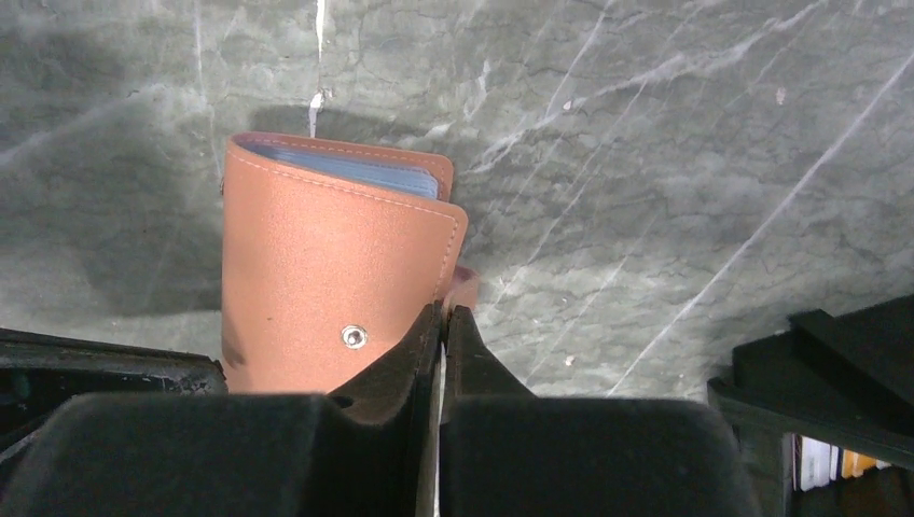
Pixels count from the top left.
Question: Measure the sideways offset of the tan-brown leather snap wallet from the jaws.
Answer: Estimate: 0.030 m left.

